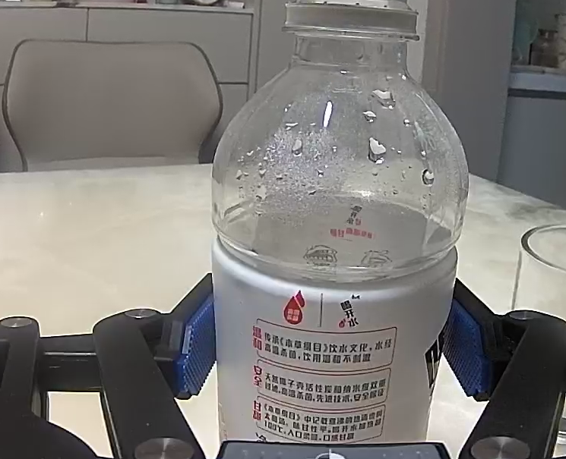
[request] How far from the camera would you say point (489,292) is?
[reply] Roughly 37.5 cm.
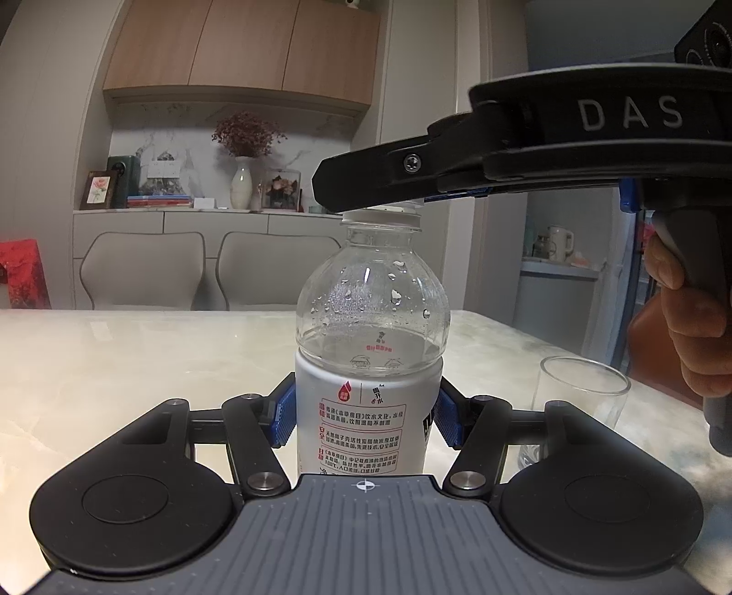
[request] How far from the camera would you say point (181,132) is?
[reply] Roughly 131.7 cm.
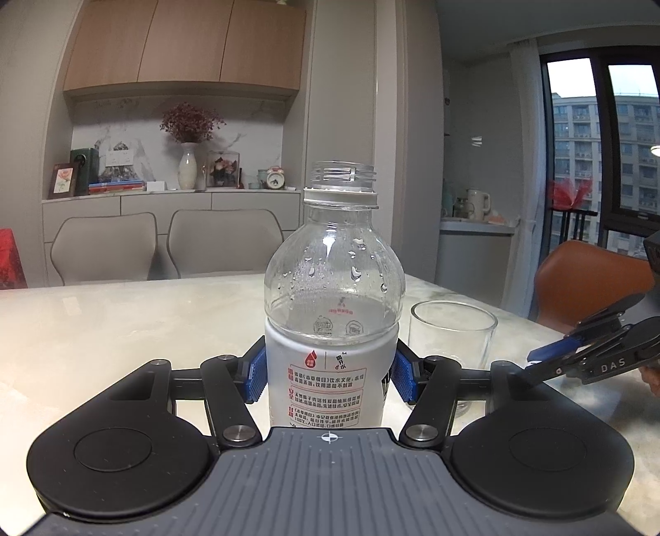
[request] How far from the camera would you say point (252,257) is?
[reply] Roughly 118.5 cm.
